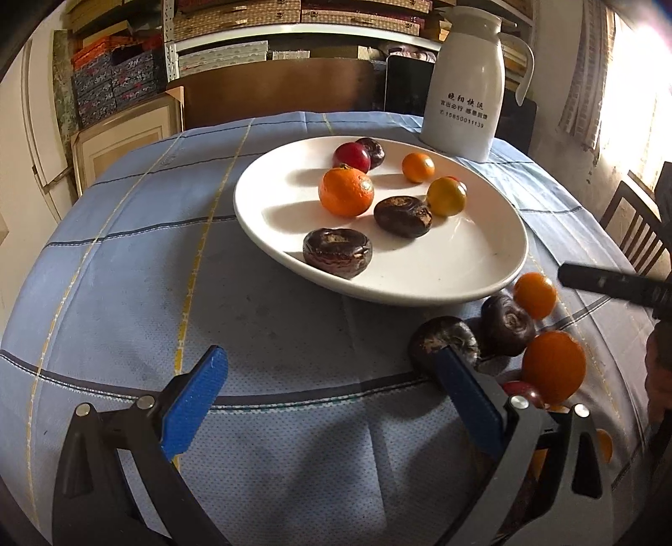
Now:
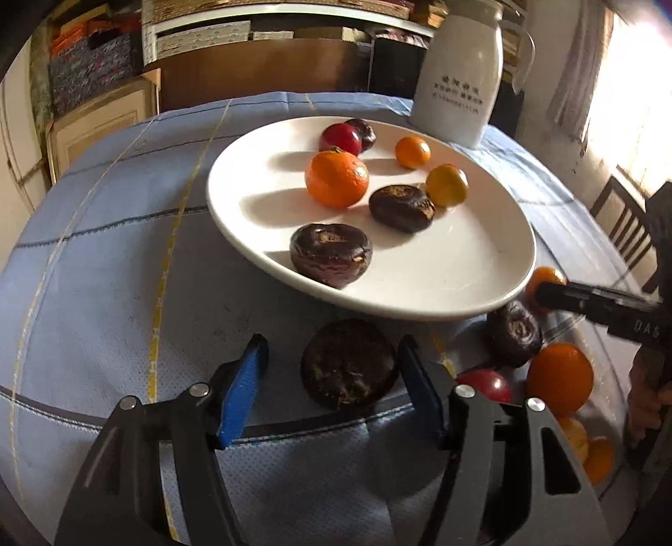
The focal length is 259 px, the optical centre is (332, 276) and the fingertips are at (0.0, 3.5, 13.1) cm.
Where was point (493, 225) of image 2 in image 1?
[490, 230]
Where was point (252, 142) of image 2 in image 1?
[273, 159]
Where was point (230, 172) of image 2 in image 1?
[254, 186]
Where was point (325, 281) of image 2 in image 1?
[331, 273]
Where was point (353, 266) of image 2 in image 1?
[353, 261]
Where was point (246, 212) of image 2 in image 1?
[269, 220]
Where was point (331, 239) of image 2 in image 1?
[336, 240]
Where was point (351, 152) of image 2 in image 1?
[359, 168]
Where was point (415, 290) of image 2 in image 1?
[411, 282]
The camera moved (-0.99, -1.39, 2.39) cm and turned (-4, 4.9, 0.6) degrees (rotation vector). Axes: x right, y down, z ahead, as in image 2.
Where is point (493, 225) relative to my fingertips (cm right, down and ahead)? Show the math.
Match in image 1: (490, 230)
Lens distortion: large, but it mostly cancels out here
Corrected for the turn = (490, 230) rotated by (4, -4.9, -0.6) degrees = (463, 212)
Parallax in x = 463 - 493 = -30 px
Pixels from centre = 463 - 332 = 131 px
Depth = (focal length * move right - pixels from centre * move ahead) / parallax = (259 * (-0.99) - 131 * 2.39) / (-30) = (-256.41 - 313.09) / (-30) = -569.5 / (-30) = 19.0 cm
Right of the camera ≈ 14.0 cm
Down from the camera ≈ -4.5 cm
Offset = (right, down, depth) - fingertips = (14.0, -4.5, 19.0) - (0.0, 3.5, 13.1) = (14.0, -8.0, 5.9) cm
Between the fingers? no
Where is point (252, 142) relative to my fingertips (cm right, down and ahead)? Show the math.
Match in image 1: (273, 159)
Lens distortion: too large to triangulate
Depth by eye ≈ 20.0 cm
Right of the camera ≈ -7.1 cm
Down from the camera ≈ -12.0 cm
Offset = (right, down, depth) - fingertips = (-7.1, -12.0, 20.0) - (0.0, 3.5, 13.1) = (-7.1, -15.5, 6.9) cm
Between the fingers? no
